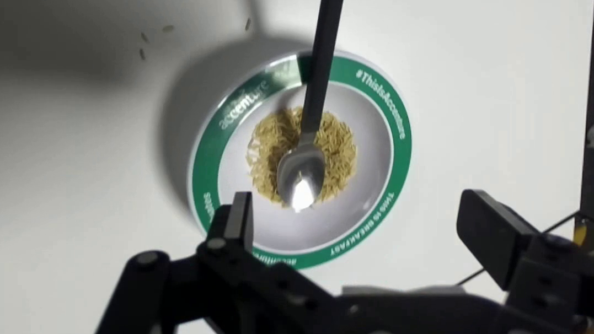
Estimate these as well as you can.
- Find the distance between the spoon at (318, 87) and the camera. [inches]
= 9
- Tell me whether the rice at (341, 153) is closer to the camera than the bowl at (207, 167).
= No
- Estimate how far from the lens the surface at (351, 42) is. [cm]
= 28
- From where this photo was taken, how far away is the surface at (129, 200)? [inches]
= 11
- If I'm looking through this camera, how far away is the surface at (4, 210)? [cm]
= 24
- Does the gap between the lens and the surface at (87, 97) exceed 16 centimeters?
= Yes
